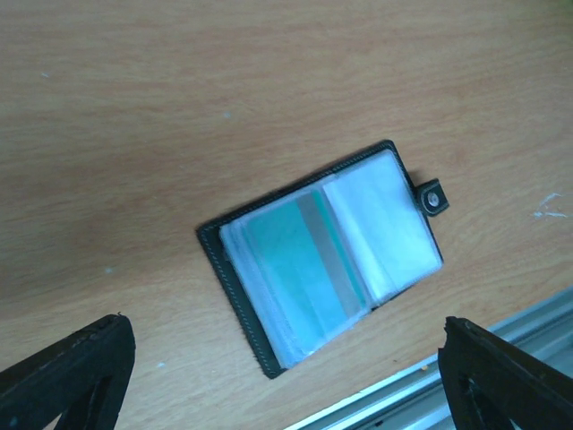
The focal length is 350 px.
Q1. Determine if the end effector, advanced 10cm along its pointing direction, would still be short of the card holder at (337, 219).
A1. Yes

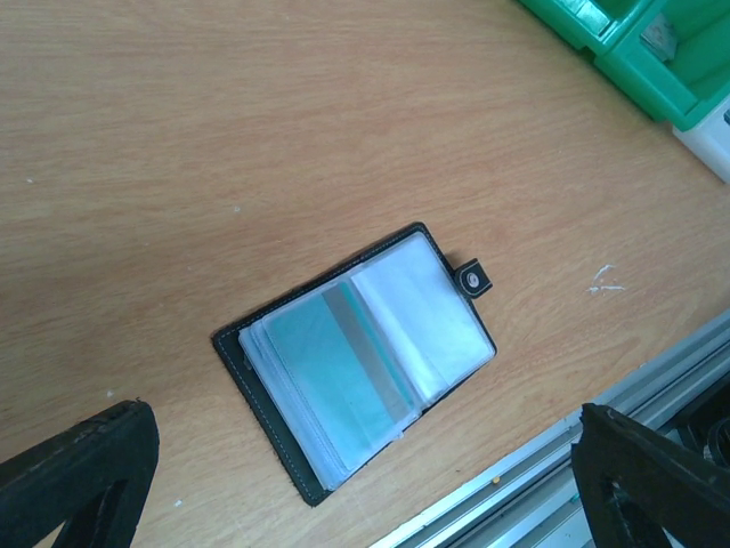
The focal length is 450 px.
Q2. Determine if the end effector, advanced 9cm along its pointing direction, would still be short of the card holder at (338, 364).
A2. Yes

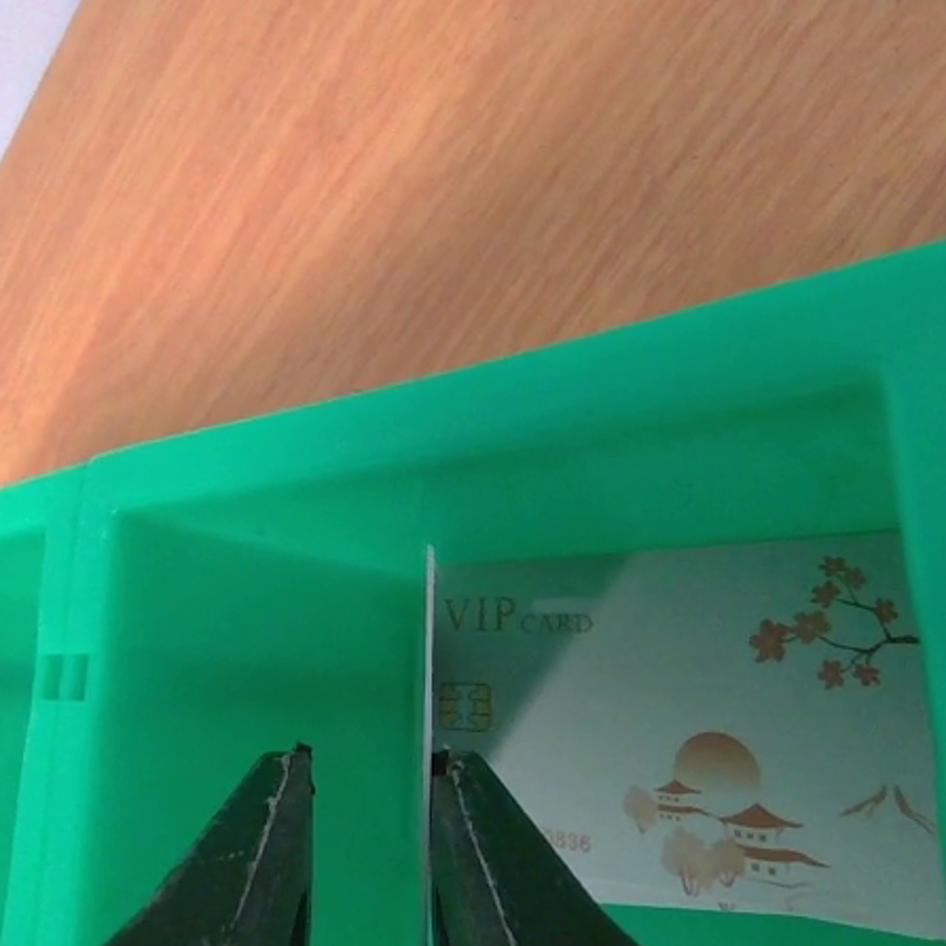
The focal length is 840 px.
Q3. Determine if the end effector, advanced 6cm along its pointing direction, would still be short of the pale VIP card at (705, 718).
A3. No

